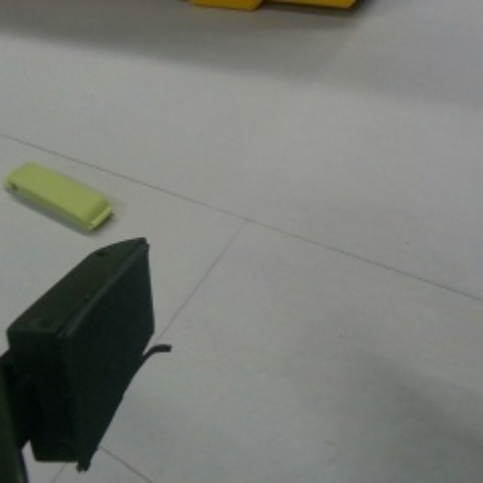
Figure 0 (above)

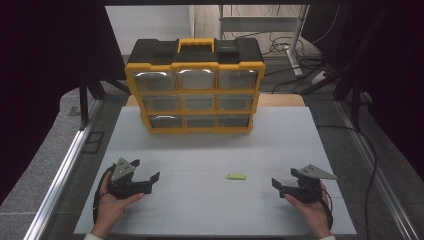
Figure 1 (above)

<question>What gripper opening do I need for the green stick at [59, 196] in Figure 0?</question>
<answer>1.7 centimeters</answer>
